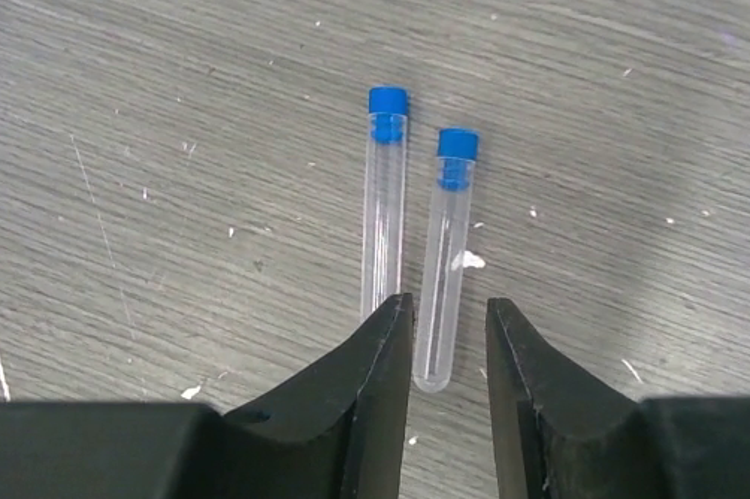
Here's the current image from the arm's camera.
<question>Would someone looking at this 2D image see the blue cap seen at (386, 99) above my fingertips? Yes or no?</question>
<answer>Yes.</answer>
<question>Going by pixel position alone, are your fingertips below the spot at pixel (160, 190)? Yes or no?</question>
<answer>Yes.</answer>
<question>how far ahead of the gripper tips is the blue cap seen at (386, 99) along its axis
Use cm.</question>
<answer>Around 7.3 cm to go.</answer>
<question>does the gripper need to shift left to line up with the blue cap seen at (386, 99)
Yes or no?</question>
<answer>yes</answer>
